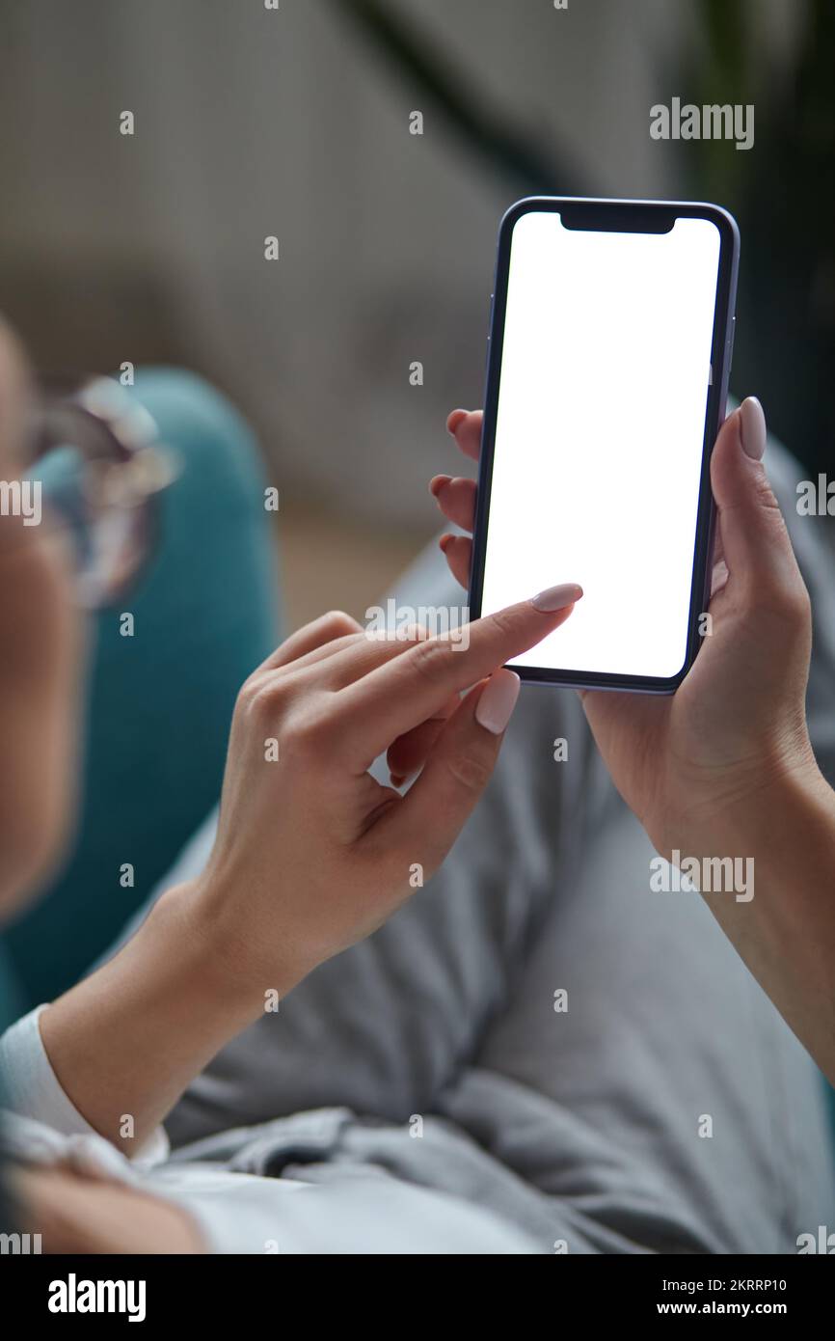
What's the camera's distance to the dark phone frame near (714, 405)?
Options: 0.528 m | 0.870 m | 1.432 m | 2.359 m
0.528 m
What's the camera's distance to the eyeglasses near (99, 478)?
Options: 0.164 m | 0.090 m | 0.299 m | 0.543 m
0.543 m
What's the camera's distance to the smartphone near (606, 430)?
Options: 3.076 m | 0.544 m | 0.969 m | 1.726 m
0.544 m
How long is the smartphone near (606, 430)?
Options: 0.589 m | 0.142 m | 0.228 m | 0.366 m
0.142 m
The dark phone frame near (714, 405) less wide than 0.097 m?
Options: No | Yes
Yes
